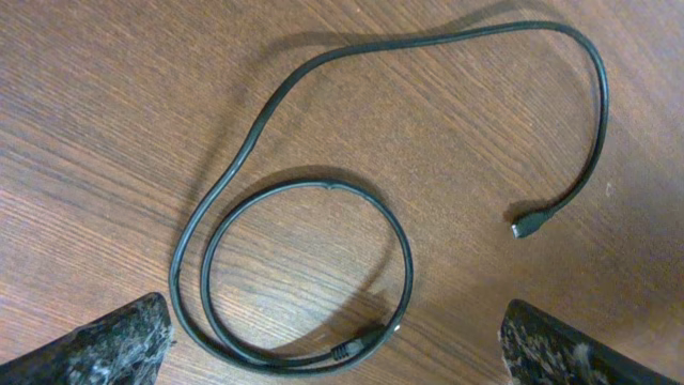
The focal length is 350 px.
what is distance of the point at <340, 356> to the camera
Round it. 0.25 m
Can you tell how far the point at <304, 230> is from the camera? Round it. 0.23 m
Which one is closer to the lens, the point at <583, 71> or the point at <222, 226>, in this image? the point at <222, 226>
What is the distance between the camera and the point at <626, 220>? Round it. 0.33 m
